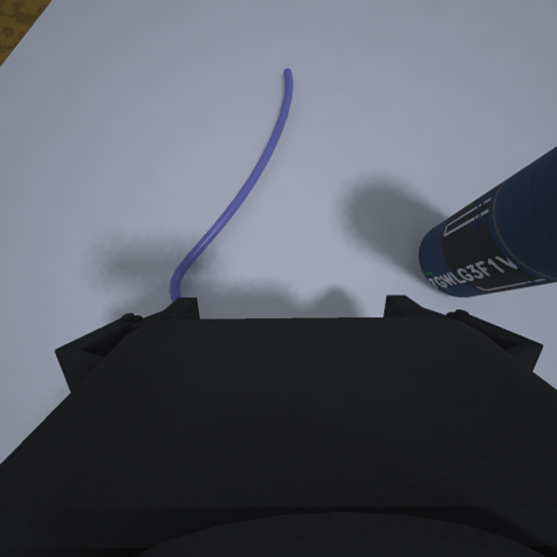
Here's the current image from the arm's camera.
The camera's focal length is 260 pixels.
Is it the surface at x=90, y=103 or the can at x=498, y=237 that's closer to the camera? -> The can at x=498, y=237
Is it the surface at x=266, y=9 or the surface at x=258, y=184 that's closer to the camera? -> The surface at x=258, y=184
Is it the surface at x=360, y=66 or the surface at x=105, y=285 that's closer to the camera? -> The surface at x=105, y=285
